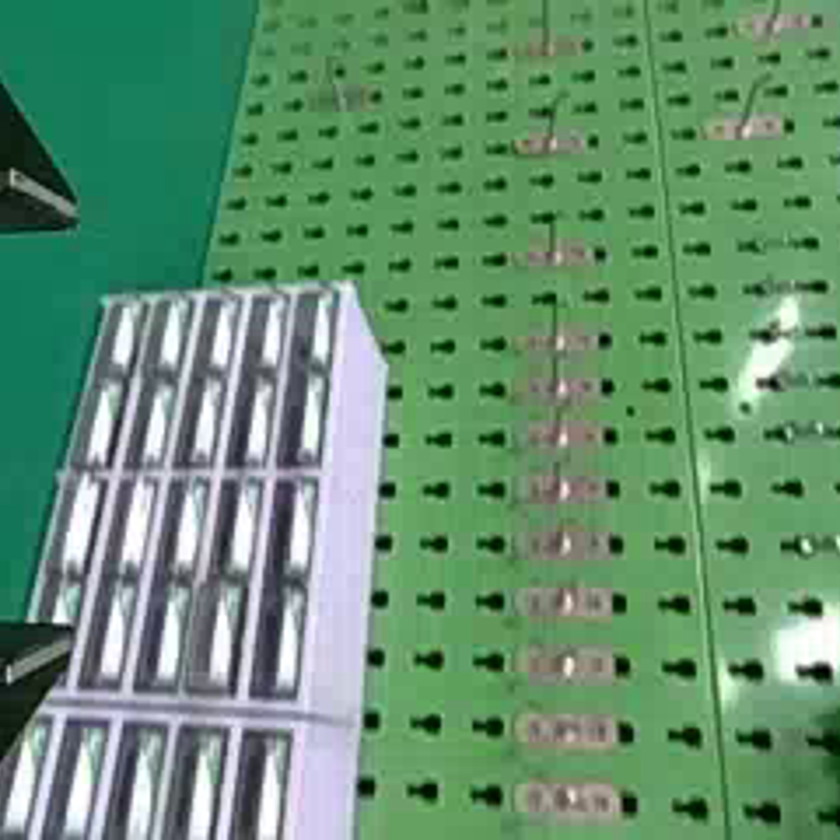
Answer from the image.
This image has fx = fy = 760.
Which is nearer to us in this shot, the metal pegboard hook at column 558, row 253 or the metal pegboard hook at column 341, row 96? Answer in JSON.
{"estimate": "metal pegboard hook at column 558, row 253"}
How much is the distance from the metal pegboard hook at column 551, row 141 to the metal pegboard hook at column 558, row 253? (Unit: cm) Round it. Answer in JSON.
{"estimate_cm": 15}
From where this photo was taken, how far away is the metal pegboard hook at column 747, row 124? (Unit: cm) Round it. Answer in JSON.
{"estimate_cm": 79}
